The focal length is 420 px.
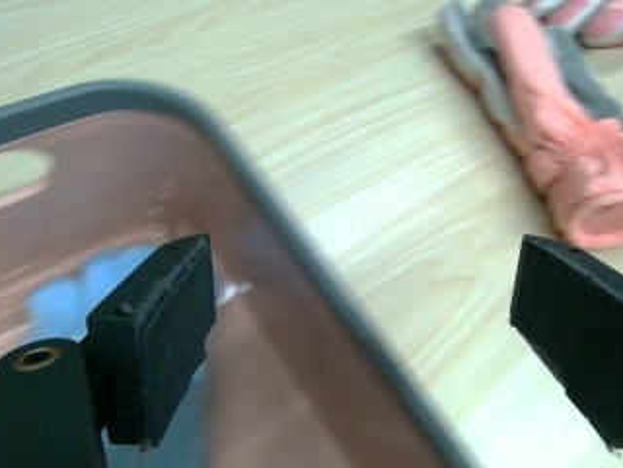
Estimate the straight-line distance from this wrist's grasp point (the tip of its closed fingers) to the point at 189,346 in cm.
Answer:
4.9

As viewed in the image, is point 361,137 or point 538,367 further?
point 361,137

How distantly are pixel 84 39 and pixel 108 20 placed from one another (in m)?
0.024

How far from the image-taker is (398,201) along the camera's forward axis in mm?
255

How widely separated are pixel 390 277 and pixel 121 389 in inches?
7.02

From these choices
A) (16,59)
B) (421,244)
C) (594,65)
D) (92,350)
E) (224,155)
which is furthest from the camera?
(594,65)

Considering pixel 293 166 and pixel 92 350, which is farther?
pixel 293 166

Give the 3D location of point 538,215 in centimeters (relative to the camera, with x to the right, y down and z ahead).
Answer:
(14.6, -1.2, 26.6)

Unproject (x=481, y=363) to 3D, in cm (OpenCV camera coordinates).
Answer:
(8.8, 6.7, 21.5)

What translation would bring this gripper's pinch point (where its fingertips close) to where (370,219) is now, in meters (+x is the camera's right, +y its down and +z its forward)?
(0.021, -0.016, 0.134)

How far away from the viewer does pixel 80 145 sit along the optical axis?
0.525ft

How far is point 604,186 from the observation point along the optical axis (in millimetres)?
220

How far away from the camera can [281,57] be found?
0.987 ft

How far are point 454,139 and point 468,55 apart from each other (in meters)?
0.063

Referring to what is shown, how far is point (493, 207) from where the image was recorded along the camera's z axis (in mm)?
264

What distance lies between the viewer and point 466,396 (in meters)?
0.206

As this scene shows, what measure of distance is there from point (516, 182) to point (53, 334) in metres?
0.278

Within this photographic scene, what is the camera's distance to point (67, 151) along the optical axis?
15.9 centimetres

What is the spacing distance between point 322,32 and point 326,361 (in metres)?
0.259

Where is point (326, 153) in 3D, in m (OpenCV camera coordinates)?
(0.010, -0.051, 0.266)

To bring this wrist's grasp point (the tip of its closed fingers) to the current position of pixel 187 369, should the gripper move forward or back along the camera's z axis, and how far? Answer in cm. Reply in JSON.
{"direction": "back", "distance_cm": 2.8}

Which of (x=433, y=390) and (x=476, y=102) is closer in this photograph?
(x=433, y=390)

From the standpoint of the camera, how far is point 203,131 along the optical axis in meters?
0.153

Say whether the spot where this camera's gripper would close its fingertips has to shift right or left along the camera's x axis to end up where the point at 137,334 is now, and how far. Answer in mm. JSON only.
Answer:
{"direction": "left", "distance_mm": 41}

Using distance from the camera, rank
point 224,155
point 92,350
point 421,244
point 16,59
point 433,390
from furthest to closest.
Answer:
point 16,59, point 421,244, point 433,390, point 224,155, point 92,350

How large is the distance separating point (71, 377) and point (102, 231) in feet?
0.530

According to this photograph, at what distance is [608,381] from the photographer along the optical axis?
70 millimetres
